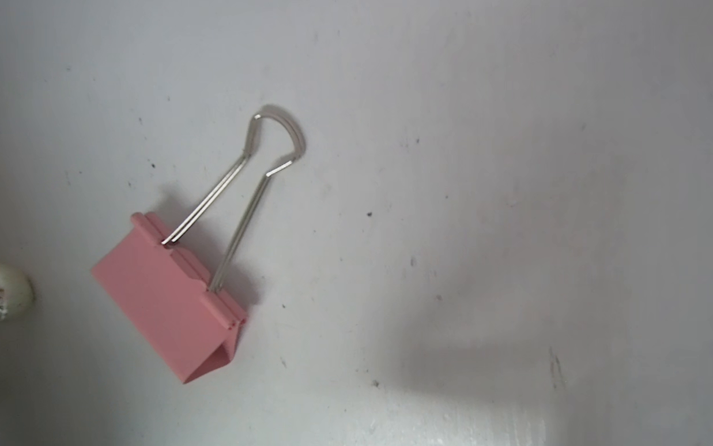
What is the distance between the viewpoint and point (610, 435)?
0.088 m

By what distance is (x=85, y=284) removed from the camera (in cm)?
16.5

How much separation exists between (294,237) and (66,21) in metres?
0.124

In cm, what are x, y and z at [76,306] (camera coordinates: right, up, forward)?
(-11.7, -3.4, 16.8)

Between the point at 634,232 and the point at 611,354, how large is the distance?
1.11 inches

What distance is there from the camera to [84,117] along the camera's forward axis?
0.163 meters

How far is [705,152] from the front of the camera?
0.271ft

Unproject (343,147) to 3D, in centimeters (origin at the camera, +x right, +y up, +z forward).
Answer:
(-0.3, 2.0, 11.8)

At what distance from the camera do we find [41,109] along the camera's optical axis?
6.79 inches

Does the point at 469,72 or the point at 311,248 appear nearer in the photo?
the point at 469,72

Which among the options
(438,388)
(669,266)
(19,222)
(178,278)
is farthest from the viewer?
(19,222)

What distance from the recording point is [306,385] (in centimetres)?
12.5

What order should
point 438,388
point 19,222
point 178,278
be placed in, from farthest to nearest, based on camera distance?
point 19,222 > point 178,278 > point 438,388

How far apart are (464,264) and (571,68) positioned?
5.1cm

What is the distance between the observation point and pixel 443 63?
0.347ft

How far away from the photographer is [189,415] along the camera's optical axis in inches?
5.73

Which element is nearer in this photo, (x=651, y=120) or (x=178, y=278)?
(x=651, y=120)

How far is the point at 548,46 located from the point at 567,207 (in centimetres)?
3.6

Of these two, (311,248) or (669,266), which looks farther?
(311,248)

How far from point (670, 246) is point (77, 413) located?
22.7 cm

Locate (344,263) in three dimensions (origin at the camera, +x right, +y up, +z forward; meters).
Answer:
(-0.003, -0.012, 0.118)

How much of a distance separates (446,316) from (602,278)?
4.0 cm

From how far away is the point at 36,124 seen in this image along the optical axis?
0.570ft
